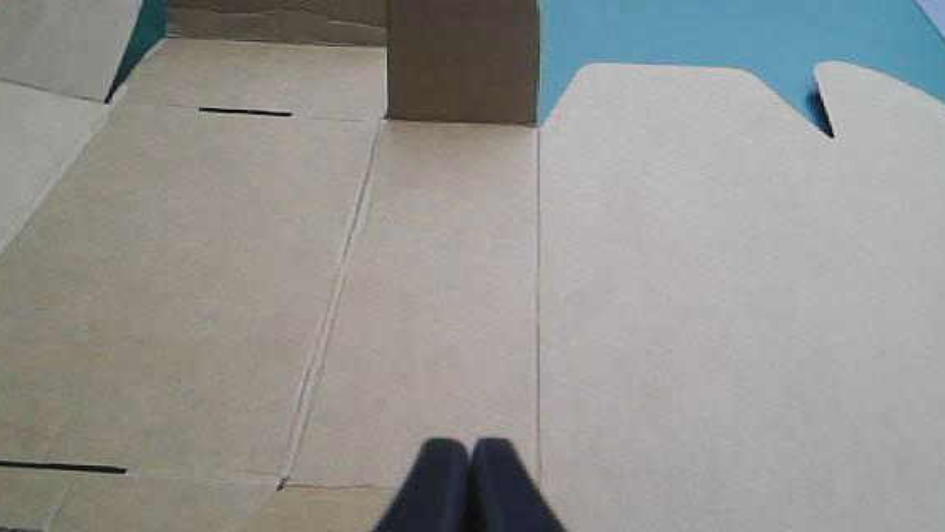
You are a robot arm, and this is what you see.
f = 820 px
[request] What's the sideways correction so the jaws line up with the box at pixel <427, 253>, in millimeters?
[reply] 18mm left
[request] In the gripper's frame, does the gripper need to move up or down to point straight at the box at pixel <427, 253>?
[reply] down
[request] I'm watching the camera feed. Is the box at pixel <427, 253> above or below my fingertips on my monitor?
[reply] above
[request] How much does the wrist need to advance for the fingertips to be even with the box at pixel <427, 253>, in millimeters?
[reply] 302mm
